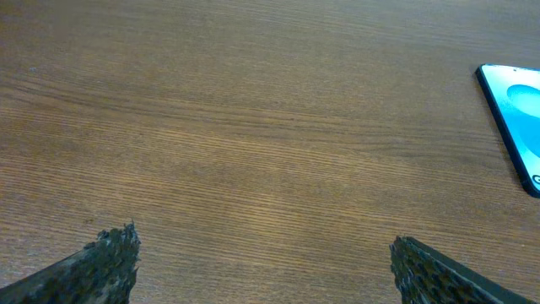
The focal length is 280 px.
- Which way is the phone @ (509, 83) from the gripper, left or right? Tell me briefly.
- With respect to the fingers, the phone @ (509, 83) is located on the right.
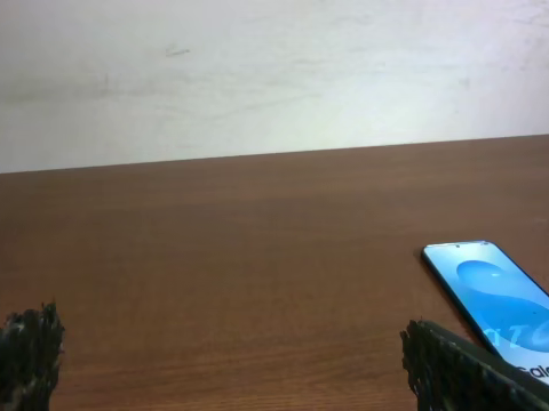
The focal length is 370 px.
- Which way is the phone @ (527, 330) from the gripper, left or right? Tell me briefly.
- With respect to the fingers, the phone @ (527, 330) is located on the right.
